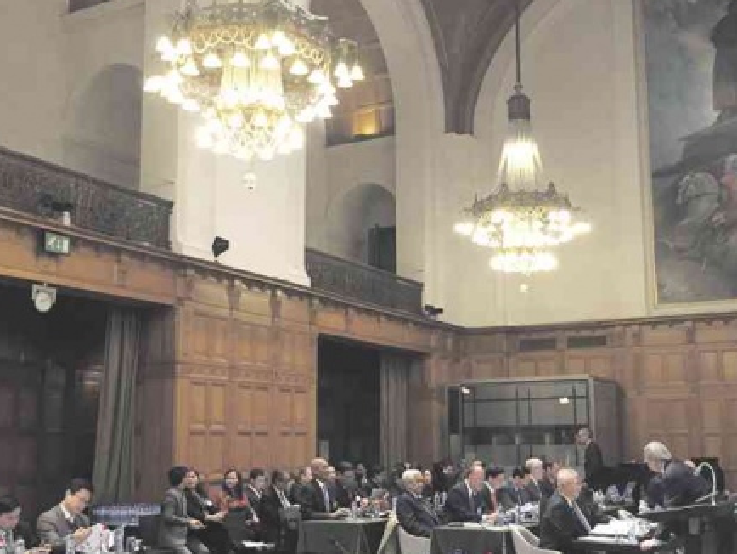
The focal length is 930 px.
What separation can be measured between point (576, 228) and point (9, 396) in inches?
299

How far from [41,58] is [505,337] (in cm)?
949

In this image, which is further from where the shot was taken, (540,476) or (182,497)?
(540,476)

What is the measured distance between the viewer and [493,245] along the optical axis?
38.6 feet

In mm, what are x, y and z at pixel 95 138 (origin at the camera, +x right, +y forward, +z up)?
(-4180, 14379, 2119)

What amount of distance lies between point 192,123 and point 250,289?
7.58ft

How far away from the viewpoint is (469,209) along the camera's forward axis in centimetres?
1174

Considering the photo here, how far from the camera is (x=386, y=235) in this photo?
782 inches

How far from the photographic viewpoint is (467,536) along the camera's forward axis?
348 inches

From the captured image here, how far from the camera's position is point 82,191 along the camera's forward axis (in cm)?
1044

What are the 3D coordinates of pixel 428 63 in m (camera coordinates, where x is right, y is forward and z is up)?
(1.15, 17.74, 4.05)

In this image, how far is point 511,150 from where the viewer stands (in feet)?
36.3

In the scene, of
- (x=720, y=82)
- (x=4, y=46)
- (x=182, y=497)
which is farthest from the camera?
(x=720, y=82)

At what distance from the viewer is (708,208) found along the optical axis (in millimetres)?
16283

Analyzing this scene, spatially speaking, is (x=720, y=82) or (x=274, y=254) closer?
(x=274, y=254)

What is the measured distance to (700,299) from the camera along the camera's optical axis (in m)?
16.2

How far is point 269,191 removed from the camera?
13070 mm

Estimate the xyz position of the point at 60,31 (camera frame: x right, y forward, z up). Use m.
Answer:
(-4.62, 14.11, 3.67)

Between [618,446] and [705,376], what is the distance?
1.96m

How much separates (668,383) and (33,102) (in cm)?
1139

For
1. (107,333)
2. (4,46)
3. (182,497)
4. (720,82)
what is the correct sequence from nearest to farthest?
(182,497) → (107,333) → (4,46) → (720,82)

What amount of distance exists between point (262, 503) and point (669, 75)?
439 inches
